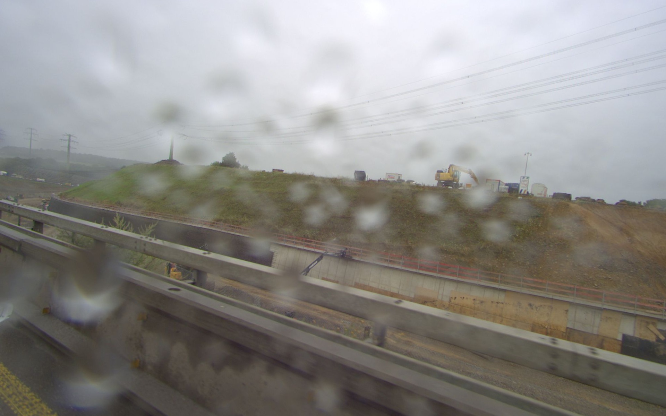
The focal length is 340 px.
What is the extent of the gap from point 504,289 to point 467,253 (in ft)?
22.7

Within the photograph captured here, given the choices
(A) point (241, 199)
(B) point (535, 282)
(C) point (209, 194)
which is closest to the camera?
(B) point (535, 282)

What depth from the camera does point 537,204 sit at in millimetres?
44327

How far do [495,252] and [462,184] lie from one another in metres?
18.8

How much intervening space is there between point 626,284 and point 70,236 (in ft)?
132

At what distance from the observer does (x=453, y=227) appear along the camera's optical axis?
44.1 meters

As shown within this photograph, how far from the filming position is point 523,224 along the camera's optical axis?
41400 millimetres

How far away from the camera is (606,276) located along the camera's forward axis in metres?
32.2

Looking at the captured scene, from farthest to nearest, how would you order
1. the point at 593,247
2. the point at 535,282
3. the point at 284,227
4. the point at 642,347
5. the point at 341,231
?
the point at 284,227 → the point at 341,231 → the point at 593,247 → the point at 535,282 → the point at 642,347

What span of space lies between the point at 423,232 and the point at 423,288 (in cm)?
977

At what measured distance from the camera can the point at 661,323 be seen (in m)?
26.7

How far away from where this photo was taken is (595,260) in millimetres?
34273

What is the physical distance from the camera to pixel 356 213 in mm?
53124

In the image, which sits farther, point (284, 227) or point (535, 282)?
point (284, 227)

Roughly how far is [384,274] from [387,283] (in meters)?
1.02

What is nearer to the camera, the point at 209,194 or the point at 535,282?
the point at 535,282

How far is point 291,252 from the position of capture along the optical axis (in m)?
48.1

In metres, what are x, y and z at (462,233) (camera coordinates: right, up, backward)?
(16.01, -1.92, -42.69)

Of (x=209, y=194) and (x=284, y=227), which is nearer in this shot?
(x=284, y=227)

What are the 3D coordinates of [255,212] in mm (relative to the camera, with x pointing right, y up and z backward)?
(-14490, 828, -62759)

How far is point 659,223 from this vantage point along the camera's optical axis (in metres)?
44.6

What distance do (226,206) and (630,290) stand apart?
62.3m

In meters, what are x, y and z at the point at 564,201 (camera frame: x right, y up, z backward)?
(29.14, 1.95, -43.42)
